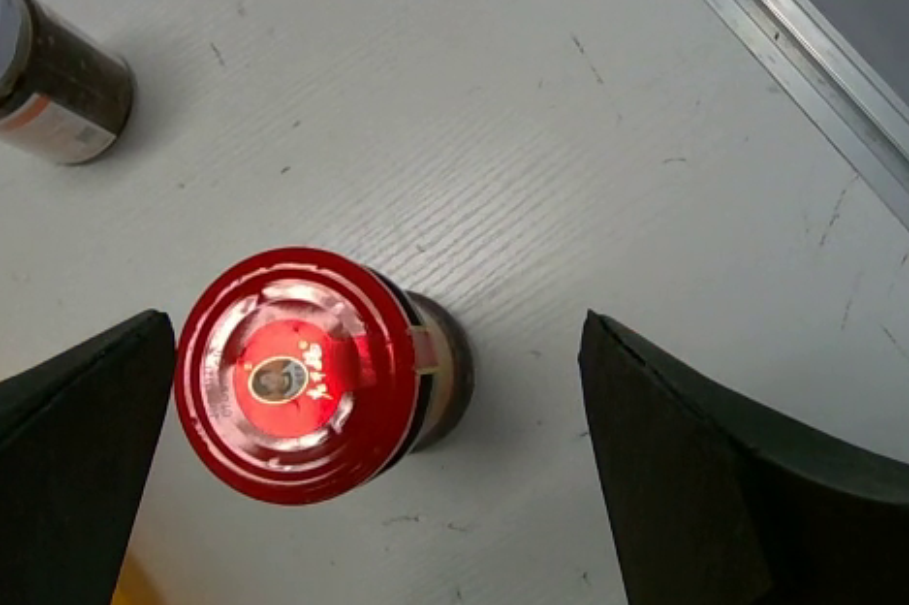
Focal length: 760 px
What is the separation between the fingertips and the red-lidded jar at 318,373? 4.9 centimeters
